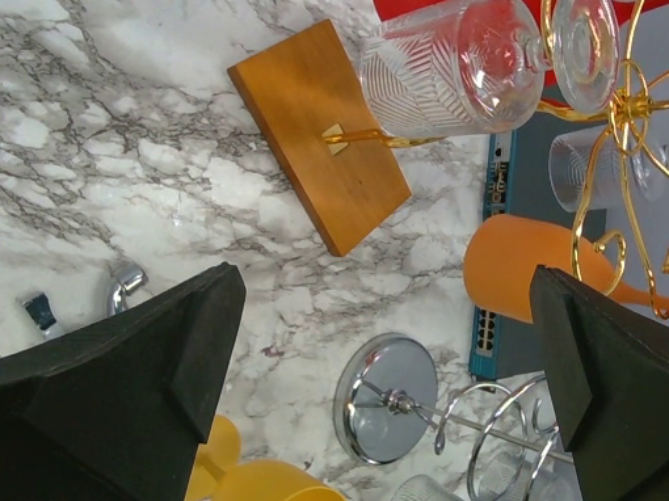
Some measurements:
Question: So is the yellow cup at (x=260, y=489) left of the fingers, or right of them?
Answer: Left

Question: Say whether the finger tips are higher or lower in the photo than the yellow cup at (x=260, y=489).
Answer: Higher

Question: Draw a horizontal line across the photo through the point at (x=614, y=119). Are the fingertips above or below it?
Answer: Below

